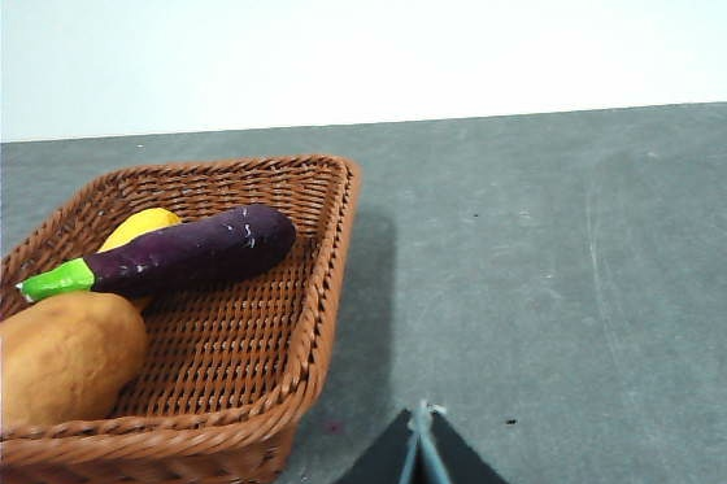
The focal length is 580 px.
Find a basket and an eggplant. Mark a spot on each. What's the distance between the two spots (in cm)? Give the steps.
Basket: at (203, 423), depth ≈ 21.5 cm
Eggplant: at (231, 245), depth ≈ 36.1 cm
Gap in the image plane ≈ 8.9 cm
Depth gap = 36.1 − 21.5 = 14.6 cm
Total distance = √(gap in the image plane² + depth gap²) = √(8.9² + 14.6²) = 17.1 cm
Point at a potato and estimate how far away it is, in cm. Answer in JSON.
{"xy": [73, 348], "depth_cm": 26.1}
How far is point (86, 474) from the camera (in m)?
0.237
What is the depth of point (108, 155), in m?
0.673
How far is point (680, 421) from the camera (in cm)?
29.0
